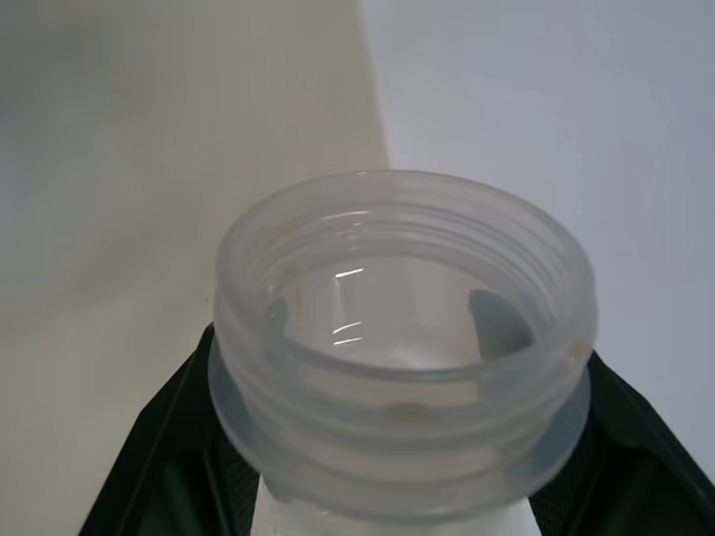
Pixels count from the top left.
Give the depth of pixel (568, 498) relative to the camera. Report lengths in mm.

~66 mm

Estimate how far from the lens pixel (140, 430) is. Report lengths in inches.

~2.4 in

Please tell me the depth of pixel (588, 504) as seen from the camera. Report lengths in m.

~0.063 m

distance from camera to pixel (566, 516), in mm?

~65 mm

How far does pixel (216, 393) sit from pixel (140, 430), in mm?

~11 mm

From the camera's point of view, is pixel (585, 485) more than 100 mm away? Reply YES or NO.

NO

